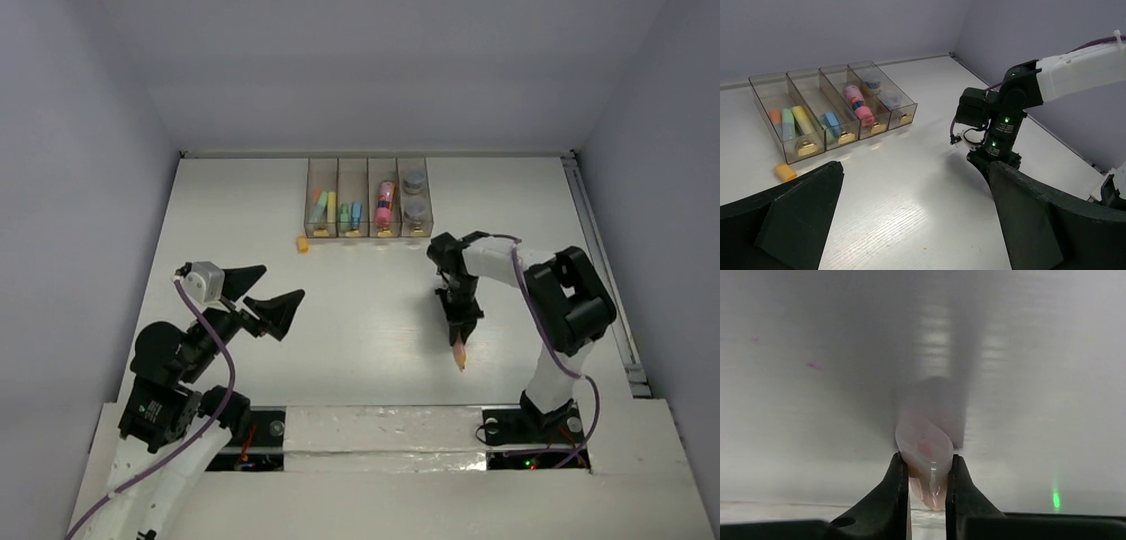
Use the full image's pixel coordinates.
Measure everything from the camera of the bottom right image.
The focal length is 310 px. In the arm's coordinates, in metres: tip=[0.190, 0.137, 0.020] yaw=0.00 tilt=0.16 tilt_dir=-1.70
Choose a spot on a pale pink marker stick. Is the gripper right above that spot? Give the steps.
Pale pink marker stick: pixel (925, 436)
Going straight down, the gripper lands at: (934, 449)
Gap right in the picture ~ -0.001 m
Gap up in the picture ~ 0.031 m
Picture right, in the arm's axes = (cos(yaw), sin(yaw)) = (cos(0.00), sin(0.00)) = (1.000, 0.000)
Picture up, in the arm's axes = (-sin(yaw), cos(yaw)) = (0.000, 1.000)
Move = gap right * picture right + gap up * picture up = -0.001 * (1.000, 0.000) + 0.031 * (0.000, 1.000) = (-0.001, 0.031) m
New position = tip + move = (0.190, 0.137) + (-0.001, 0.031) = (0.189, 0.168) m
Distance to move = sqrt((-0.001)**2 + 0.031**2) = 0.031 m
Lined up (within 0.02 m)? 0.031 >= 0.02, so no
